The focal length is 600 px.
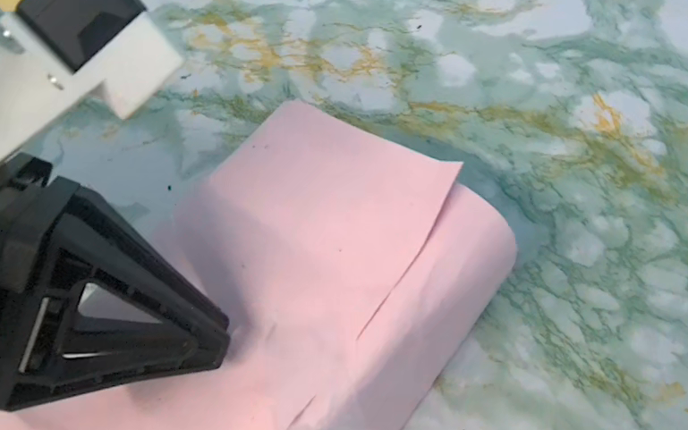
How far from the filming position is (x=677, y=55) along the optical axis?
395mm

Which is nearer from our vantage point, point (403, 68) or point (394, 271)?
point (394, 271)

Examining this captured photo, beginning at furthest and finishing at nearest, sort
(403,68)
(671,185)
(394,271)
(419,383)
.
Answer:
(403,68) > (671,185) > (419,383) > (394,271)

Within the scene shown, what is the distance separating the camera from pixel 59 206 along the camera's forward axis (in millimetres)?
224

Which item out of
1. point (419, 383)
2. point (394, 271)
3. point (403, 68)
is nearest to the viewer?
point (394, 271)

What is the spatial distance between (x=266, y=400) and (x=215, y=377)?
1.08 inches

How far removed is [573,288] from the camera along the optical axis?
12.66 inches

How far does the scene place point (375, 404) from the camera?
24.8cm

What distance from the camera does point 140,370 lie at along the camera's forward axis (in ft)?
0.793

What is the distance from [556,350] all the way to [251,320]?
15.7 cm

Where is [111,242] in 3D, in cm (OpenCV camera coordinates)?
(-9.1, 1.1, 24.5)

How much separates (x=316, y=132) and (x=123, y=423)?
158 mm

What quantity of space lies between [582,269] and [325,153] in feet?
0.508

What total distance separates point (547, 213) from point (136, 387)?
0.788 ft

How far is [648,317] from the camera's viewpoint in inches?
11.94

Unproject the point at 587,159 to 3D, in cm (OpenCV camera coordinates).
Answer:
(15.3, -3.2, 36.5)

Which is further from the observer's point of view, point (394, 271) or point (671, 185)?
point (671, 185)

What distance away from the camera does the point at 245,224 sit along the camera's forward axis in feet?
0.973

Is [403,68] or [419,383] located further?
[403,68]

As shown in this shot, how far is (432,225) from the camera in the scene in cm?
26.4

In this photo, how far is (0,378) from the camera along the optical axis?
0.213m

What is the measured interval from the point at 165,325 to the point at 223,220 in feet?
0.238

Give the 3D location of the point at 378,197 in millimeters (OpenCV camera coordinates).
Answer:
(18, -8, 281)
